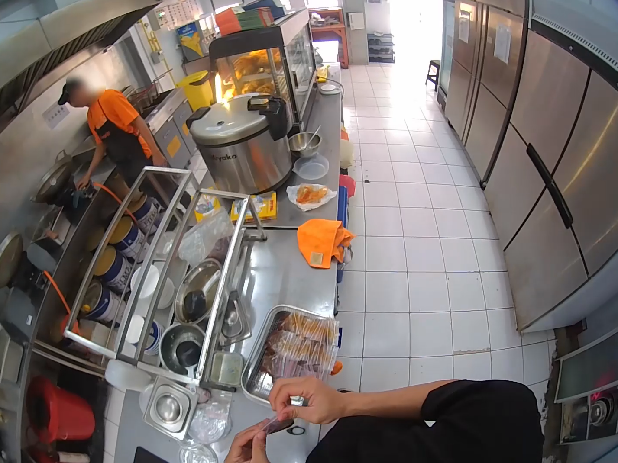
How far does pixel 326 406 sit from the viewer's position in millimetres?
344

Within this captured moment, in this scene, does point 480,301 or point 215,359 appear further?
point 480,301

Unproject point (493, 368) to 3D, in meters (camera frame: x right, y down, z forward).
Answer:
(1.248, 0.878, 1.264)

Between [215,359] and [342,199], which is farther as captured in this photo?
[342,199]

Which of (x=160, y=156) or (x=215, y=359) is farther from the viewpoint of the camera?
(x=160, y=156)

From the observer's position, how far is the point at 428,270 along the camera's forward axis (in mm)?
1756

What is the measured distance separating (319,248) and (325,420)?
24.45 inches

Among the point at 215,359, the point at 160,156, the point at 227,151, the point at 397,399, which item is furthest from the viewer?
the point at 160,156

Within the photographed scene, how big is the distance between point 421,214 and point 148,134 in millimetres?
2186

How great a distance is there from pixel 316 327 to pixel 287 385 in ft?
1.206

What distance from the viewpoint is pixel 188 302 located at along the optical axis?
0.789 metres

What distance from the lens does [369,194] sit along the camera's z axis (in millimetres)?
2253

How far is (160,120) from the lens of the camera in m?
2.181

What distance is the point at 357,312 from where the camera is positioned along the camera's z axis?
5.393ft

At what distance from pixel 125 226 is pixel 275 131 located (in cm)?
169.5

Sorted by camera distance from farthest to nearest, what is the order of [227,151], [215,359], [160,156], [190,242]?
[160,156] → [227,151] → [190,242] → [215,359]

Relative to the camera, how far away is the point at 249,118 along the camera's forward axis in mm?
1019

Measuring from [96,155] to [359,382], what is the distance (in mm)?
2351

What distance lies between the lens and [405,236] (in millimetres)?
1975

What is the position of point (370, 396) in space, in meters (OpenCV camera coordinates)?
(0.111, 0.276, 0.378)

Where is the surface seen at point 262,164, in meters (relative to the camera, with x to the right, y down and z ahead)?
(-0.190, -0.283, 1.074)

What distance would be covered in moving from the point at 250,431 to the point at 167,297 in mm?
704

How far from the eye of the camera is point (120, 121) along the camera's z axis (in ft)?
4.255
